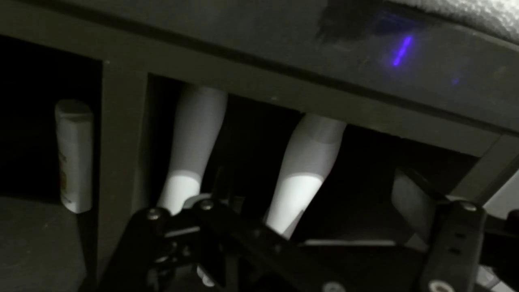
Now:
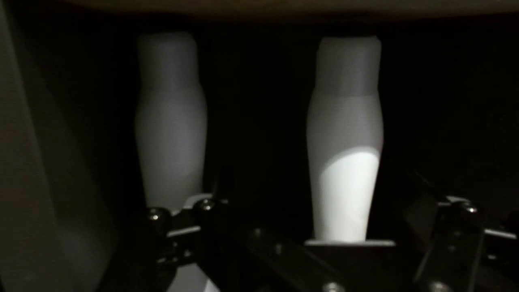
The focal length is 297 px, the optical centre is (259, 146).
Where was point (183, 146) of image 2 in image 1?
[202, 133]
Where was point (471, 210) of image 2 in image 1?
on the gripper
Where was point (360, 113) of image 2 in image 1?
[321, 153]
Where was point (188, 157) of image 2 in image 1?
[203, 140]
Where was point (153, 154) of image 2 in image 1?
[181, 133]
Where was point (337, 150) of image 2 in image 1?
[298, 171]
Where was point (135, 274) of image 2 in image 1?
on the gripper
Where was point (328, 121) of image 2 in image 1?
[299, 151]
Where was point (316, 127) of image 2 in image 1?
[292, 151]
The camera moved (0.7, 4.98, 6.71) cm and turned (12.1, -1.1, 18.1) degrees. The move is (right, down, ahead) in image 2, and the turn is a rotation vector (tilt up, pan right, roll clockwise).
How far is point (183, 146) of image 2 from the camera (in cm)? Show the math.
Same point in image 1: (202, 133)
Lens distortion: small
With the camera's turn undone = (202, 133) rotated by (-12.1, 1.1, -18.1) degrees = (216, 213)
Parallax in y = 213 − 146 = 67 px
Pixels from centre = 213 − 146 = 67 px
Depth = (focal length × move down − pixels from centre × move ahead) / parallax = (297 × 4.98 − 67 × 6.71) / 67 = (1479.06 − 449.57) / 67 = 1029.49 / 67 = 15.4 cm
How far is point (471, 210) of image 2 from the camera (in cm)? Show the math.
Same point in image 1: it moves with the camera, so can't triangulate
Depth ≈ 11.3 cm
